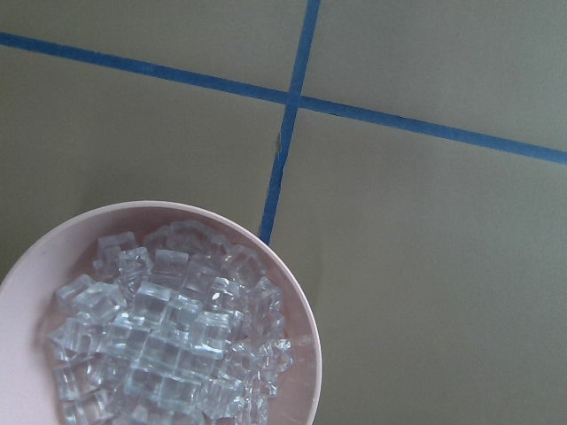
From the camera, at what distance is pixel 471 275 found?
1.135 feet

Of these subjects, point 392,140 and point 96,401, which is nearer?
point 96,401

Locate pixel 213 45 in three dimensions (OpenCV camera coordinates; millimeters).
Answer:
(-58, -135, 334)

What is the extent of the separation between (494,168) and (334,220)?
0.464 ft

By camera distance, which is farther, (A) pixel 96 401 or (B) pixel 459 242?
(B) pixel 459 242

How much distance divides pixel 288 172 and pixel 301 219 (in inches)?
1.59

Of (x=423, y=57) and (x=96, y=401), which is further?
(x=423, y=57)

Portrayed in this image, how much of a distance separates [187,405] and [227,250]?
0.368ft

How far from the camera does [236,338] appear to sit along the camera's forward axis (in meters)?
0.296

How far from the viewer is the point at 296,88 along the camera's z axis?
337 mm

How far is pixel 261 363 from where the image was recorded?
0.299m

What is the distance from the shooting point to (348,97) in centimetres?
33.8

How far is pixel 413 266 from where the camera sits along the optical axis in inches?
13.55

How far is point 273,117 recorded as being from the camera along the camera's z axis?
33.7cm

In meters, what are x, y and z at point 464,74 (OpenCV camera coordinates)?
(0.150, -0.113, 0.340)

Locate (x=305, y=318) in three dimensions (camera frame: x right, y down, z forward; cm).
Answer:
(1.3, 6.6, 25.1)

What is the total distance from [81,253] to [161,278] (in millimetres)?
58

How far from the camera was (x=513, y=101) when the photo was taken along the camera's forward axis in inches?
13.46

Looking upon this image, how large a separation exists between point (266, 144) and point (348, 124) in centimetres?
7.0

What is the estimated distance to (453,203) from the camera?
34.3cm

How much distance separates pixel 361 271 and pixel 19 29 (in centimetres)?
34.3
